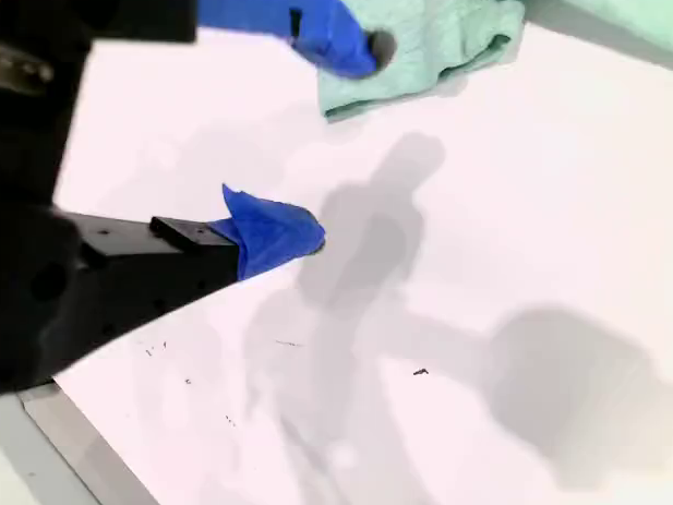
**Question:** Now determine: the surface at (x=608, y=396) or the surface at (x=229, y=449), which is farther from the camera?
Options: the surface at (x=229, y=449) | the surface at (x=608, y=396)
**Answer:** the surface at (x=229, y=449)

**Question:** Verify: the surface at (x=578, y=375) has smaller depth from the camera than the surface at (x=190, y=184).
Options: No | Yes
**Answer:** Yes

**Question:** Can you tell me which is farther away, the surface at (x=397, y=94) or the surface at (x=589, y=313)?
Options: the surface at (x=397, y=94) | the surface at (x=589, y=313)
**Answer:** the surface at (x=397, y=94)

**Question:** How far does the camera sit from the surface at (x=535, y=122)?
Options: 26.1 cm | 11.5 cm | 17.3 cm
**Answer:** 11.5 cm

